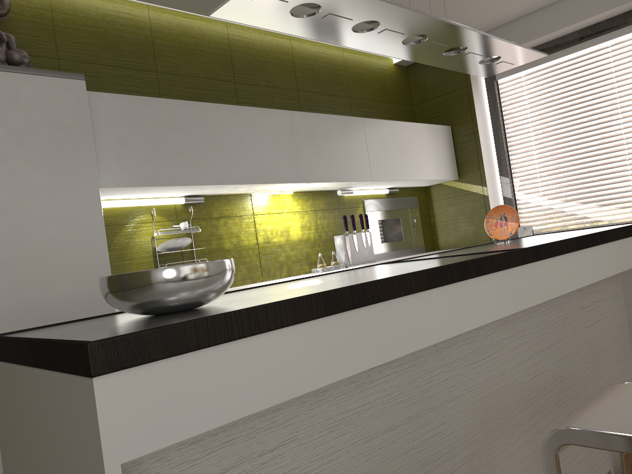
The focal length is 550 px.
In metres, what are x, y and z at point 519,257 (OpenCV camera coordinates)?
(0.67, 0.07, 1.79)

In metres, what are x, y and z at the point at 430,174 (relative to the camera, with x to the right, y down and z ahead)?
(0.86, -0.47, 4.10)

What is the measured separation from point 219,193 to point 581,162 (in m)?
2.57

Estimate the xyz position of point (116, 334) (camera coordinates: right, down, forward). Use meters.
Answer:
(-0.34, 0.17, 0.94)

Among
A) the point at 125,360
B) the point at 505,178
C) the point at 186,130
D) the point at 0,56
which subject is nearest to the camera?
the point at 125,360

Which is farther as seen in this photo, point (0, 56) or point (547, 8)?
point (547, 8)

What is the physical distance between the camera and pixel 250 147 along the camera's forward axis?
2976 mm

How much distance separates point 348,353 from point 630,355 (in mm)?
2402

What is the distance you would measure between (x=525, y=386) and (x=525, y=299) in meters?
0.53

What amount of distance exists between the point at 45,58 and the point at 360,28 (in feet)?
6.56

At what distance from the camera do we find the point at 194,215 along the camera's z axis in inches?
121

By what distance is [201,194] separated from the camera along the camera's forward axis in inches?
120

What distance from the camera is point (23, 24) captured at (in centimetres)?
257

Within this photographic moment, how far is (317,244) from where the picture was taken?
3.69 m

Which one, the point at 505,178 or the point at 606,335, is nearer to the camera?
the point at 606,335

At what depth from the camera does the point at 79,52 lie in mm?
2737

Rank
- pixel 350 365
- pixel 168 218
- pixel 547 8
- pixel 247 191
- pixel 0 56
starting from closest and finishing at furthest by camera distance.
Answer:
pixel 350 365 < pixel 0 56 < pixel 168 218 < pixel 247 191 < pixel 547 8

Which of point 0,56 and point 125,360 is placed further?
point 0,56

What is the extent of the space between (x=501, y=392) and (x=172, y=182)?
5.64 ft

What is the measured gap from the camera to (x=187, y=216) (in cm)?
304

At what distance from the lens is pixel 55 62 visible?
8.69 ft

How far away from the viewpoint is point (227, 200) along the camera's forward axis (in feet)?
10.6

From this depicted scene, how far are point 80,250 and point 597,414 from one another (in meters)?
1.86
